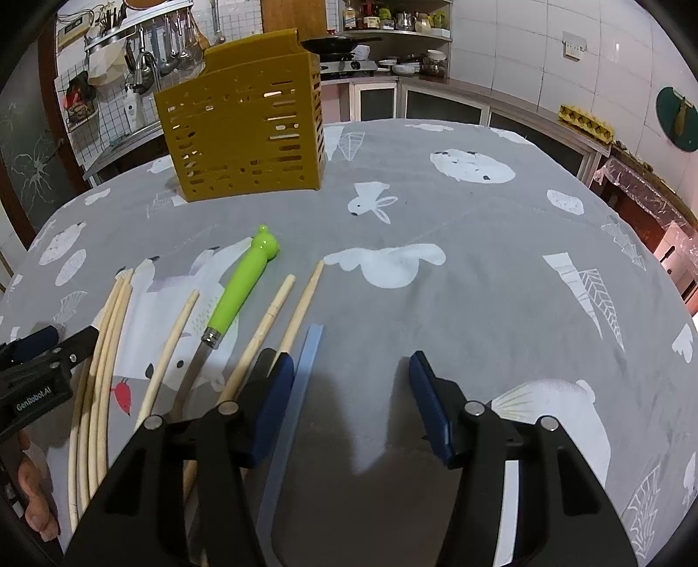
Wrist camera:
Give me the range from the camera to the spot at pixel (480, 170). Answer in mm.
264 millimeters
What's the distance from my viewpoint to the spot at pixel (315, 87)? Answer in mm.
184 millimeters
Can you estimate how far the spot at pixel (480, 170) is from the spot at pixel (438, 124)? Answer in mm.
171 millimeters
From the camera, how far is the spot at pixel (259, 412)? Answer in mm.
74 millimeters
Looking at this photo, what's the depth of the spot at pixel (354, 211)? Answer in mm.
208 millimeters
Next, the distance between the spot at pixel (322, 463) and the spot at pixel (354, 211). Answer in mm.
176 millimeters
